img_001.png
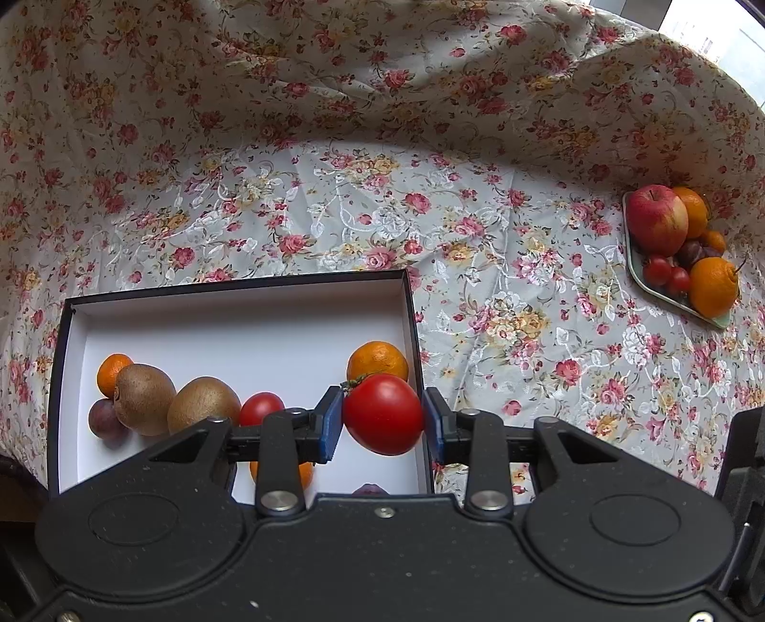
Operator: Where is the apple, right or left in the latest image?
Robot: Right
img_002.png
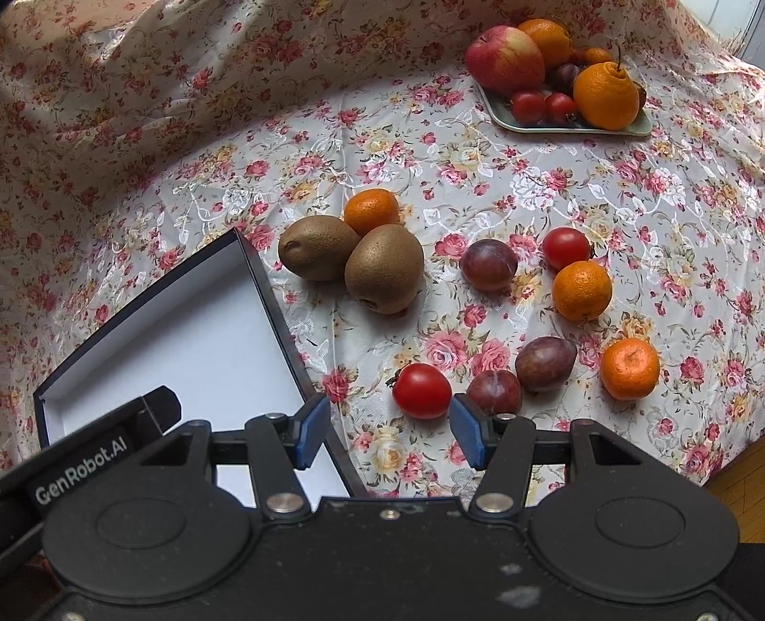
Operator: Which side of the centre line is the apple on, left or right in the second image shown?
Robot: Right
